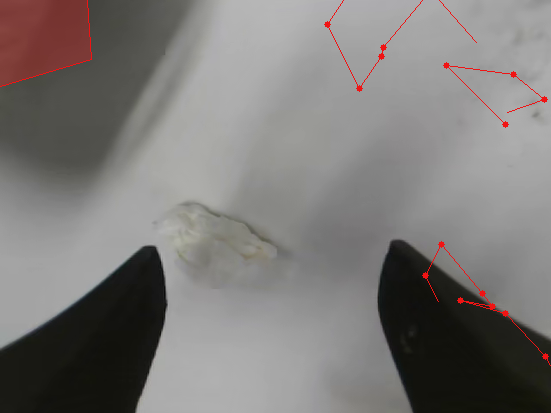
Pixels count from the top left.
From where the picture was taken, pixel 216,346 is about 23.8cm away.
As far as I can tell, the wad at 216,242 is 21.8cm from the camera.
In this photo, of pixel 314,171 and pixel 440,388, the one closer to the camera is pixel 440,388.
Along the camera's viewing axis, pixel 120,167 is 21.1cm out.
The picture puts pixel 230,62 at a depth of 18.9cm.
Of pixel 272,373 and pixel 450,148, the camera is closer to pixel 450,148.
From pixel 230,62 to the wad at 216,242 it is 9.0cm.
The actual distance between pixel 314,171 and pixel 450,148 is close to 6.2cm.
